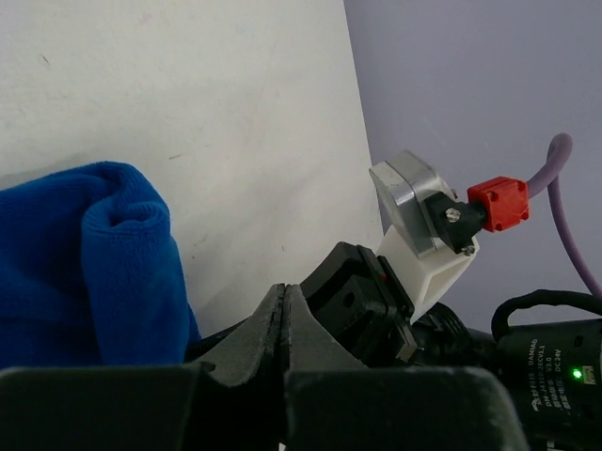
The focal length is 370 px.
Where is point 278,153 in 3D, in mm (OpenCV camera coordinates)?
(-26, -70, 343)

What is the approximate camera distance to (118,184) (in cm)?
16.2

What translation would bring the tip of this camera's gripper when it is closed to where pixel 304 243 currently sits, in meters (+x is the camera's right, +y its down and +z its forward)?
(0.005, -0.009, 0.232)

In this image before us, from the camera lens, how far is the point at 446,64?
1.796 ft

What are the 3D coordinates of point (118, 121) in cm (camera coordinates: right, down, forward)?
(-10.3, -5.8, 19.7)

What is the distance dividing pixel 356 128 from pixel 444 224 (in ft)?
1.347

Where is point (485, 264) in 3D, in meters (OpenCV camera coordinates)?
(0.323, 0.065, 0.659)

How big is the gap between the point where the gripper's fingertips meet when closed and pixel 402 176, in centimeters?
7.1

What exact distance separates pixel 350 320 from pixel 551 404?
0.318ft

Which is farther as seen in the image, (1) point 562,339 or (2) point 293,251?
(2) point 293,251

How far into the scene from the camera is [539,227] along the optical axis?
0.595 metres

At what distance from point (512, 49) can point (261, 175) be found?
16.94 inches

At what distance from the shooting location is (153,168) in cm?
21.7

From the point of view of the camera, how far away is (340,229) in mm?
465

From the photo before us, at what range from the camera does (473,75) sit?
539mm

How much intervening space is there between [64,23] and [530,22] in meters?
0.550

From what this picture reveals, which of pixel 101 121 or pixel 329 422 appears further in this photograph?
pixel 101 121

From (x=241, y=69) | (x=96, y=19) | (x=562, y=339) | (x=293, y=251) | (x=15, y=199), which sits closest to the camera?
(x=15, y=199)

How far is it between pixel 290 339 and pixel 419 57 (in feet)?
1.897

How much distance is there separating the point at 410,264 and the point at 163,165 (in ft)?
0.511

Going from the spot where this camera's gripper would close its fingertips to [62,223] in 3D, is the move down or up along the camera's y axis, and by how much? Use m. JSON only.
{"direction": "up", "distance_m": 0.027}

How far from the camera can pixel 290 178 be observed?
0.359m

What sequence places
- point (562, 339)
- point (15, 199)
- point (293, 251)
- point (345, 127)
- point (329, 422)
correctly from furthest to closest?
point (345, 127) → point (293, 251) → point (562, 339) → point (15, 199) → point (329, 422)

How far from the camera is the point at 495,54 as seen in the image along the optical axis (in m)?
0.517

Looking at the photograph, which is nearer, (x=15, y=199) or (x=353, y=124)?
(x=15, y=199)

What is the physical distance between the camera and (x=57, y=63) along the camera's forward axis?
0.560ft

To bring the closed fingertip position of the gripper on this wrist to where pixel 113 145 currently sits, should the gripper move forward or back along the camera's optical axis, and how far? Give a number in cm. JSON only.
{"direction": "forward", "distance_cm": 4.6}
